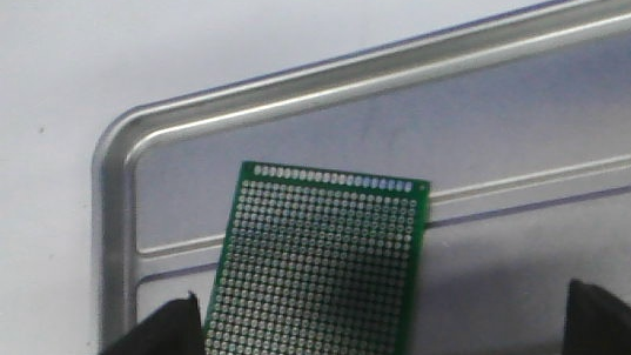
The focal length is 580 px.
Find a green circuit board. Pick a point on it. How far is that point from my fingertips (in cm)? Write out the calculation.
Where the fingertips would meet: pixel (387, 336), depth ≈ 11.7 cm
Green circuit board: pixel (309, 316), depth ≈ 16.6 cm
Forward = object depth - fingertip depth = 16.6 - 11.7 = 4.9 cm
Right of the fingertips ≈ -2.1 cm
Down from the fingertips ≈ 0.8 cm
Straight-line distance = √(forward² + right² + down²) = √(4.9² + (-2.1)² + 0.8²) = 5.4 cm
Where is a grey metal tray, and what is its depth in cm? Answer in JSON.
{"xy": [578, 126], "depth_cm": 16.6}
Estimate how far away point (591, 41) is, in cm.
17.1
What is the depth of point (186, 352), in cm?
10.5
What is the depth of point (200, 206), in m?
0.187
